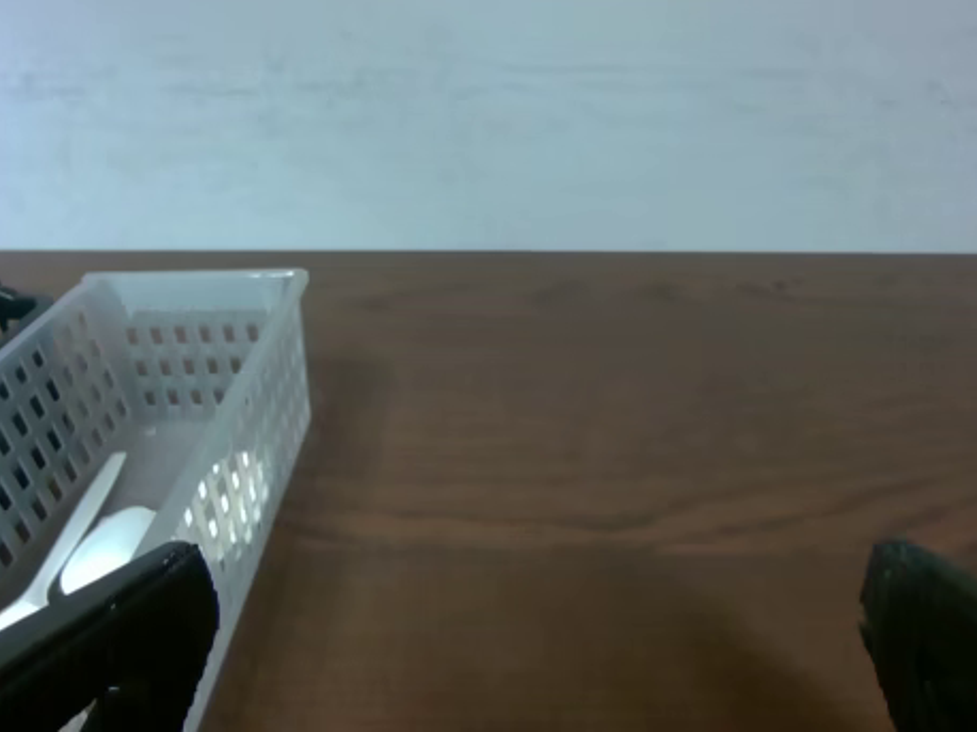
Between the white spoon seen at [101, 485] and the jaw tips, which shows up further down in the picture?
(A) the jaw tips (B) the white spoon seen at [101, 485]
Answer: (A) the jaw tips
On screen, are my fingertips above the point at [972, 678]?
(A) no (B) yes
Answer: (B) yes
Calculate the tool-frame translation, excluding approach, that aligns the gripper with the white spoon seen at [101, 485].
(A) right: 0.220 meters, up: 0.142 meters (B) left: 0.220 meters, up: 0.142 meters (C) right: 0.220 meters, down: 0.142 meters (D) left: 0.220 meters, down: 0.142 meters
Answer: (D) left: 0.220 meters, down: 0.142 meters
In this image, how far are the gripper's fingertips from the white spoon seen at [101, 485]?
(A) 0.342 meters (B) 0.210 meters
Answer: (A) 0.342 meters
